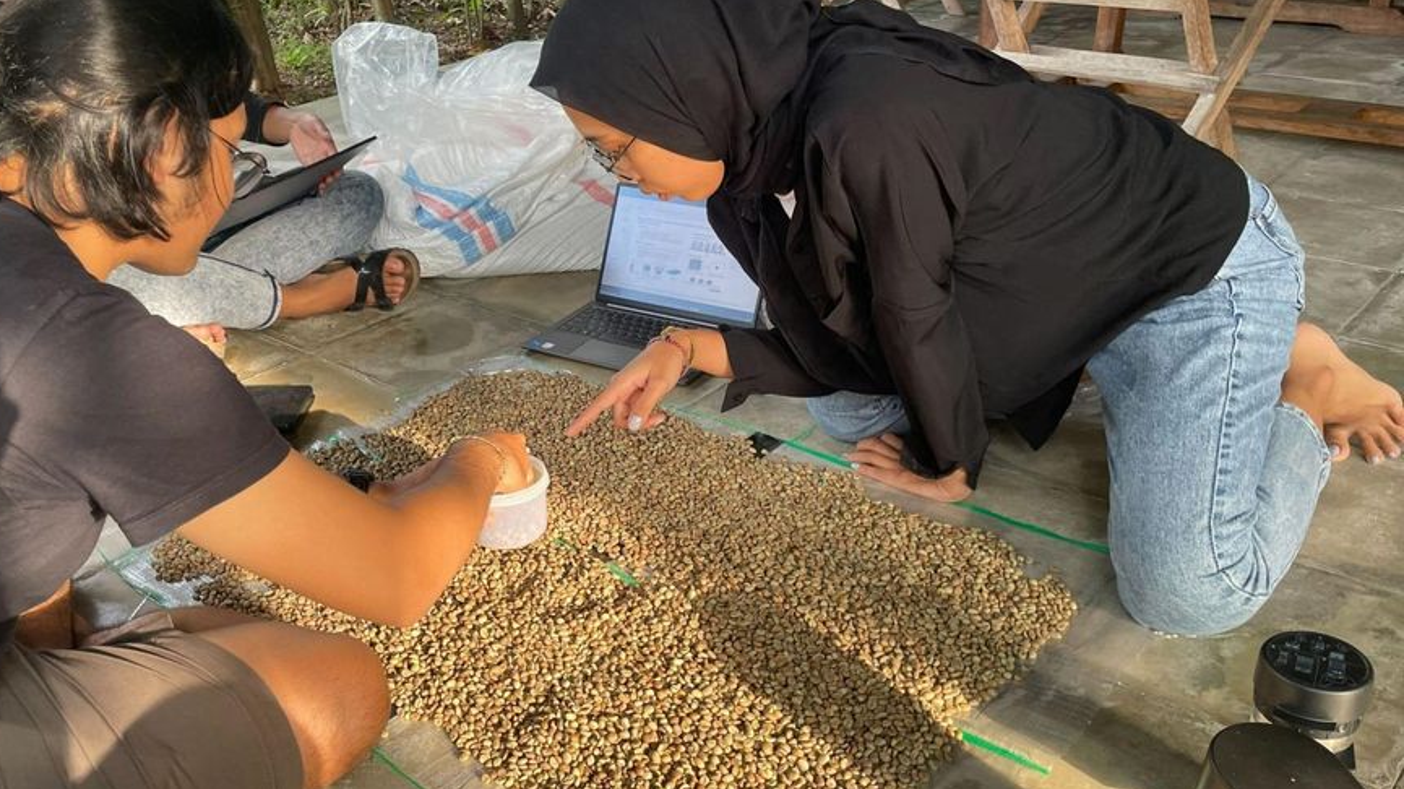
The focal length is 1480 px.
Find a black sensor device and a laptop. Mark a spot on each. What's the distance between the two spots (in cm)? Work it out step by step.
Black sensor device: at (1315, 689), depth: about 120.4 cm
Laptop: at (653, 284), depth: about 200.9 cm
Difference across the image: about 64.3 cm
Depth difference = 200.9 - 120.4 = 80.5 cm
Straight-line distance = sqrt(difference across the image^2 + depth difference^2) = sqrt(64.3^2 + 80.5^2) = 103.0 cm
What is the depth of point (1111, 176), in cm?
144.3
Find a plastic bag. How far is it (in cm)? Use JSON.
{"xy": [469, 156], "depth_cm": 225.2}
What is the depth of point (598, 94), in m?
1.356
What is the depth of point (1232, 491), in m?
1.428
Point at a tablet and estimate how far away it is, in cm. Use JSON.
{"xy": [286, 187], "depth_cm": 206.1}
